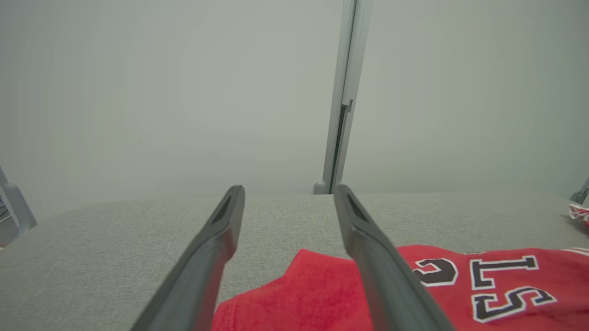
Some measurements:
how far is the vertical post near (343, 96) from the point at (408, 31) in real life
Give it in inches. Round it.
9in
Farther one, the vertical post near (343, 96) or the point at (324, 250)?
the vertical post near (343, 96)
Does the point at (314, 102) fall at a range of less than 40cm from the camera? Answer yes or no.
no
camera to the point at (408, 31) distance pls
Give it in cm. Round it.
57cm
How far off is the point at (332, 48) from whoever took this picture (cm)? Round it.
59cm
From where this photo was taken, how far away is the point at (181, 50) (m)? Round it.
0.55m
